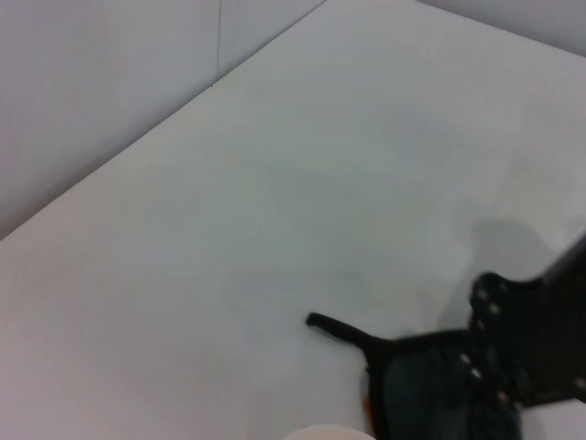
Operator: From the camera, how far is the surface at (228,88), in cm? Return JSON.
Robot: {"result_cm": 59.4}
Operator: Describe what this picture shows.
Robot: A mostly empty pale surface fills the view, with a dark object that has a short protruding handle-like part near the bottom, next to a black gripper-like part at the right edge.
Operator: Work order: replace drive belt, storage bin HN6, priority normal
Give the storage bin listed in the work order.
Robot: The storage bin is HN6.
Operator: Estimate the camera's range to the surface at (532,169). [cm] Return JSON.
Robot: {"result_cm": 56.2}
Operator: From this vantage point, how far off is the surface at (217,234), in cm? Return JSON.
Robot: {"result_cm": 44.5}
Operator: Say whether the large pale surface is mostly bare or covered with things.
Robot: The pale surface is mostly bare.
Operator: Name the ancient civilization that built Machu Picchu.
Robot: Machu Picchu was built by the Inca.
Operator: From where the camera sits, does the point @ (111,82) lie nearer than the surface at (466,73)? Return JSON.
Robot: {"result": true}
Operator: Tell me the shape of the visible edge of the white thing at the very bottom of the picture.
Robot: Curved, like an arc
